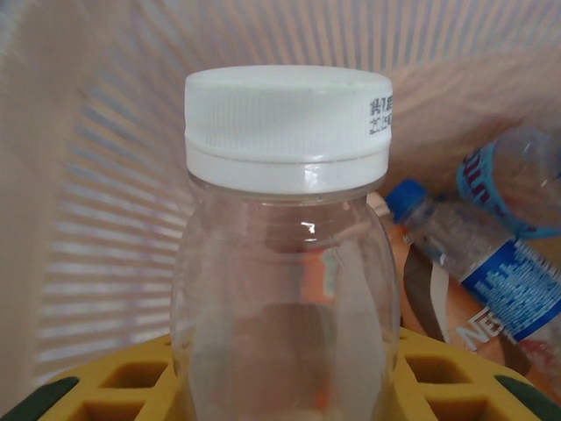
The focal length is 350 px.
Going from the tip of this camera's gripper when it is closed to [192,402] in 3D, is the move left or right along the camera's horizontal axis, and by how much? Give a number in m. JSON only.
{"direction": "left", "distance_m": 0.017}

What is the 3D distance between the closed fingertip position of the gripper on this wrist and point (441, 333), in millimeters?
114

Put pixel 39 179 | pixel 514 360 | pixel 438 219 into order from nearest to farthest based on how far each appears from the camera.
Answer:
1. pixel 39 179
2. pixel 514 360
3. pixel 438 219

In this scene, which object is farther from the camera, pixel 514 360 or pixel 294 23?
pixel 514 360

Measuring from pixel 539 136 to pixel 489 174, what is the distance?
0.096 feet

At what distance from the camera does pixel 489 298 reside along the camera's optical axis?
0.638 feet

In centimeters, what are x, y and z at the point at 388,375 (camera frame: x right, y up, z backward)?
(2.1, -3.0, -6.3)

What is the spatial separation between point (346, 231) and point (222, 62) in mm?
90

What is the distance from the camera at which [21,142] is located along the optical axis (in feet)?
0.25

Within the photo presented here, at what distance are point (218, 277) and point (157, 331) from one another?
75 millimetres

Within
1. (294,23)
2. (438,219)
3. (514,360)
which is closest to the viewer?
(294,23)

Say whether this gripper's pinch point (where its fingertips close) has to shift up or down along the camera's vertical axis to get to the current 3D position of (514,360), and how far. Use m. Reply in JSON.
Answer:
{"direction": "down", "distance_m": 0.037}

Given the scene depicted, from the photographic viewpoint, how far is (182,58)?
112 millimetres

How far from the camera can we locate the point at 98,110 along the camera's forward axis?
0.312ft

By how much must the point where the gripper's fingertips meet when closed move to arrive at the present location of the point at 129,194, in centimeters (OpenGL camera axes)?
(-4.9, 4.0, -1.7)

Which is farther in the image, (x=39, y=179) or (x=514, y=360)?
(x=514, y=360)

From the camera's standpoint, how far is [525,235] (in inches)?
7.95

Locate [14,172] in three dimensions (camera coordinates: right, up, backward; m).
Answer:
(-0.058, 0.009, -0.076)

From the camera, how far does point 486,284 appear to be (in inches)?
7.68

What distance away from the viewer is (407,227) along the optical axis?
22.4 centimetres

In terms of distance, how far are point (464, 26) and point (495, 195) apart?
3.97 inches

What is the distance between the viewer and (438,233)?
0.703 ft

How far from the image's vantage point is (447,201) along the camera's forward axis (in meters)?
0.23

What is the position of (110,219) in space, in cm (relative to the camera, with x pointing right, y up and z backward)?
(-5.0, -0.3, -10.4)

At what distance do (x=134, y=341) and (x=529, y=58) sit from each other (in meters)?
0.20

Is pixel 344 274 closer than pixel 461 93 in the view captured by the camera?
Yes

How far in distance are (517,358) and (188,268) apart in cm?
17.7
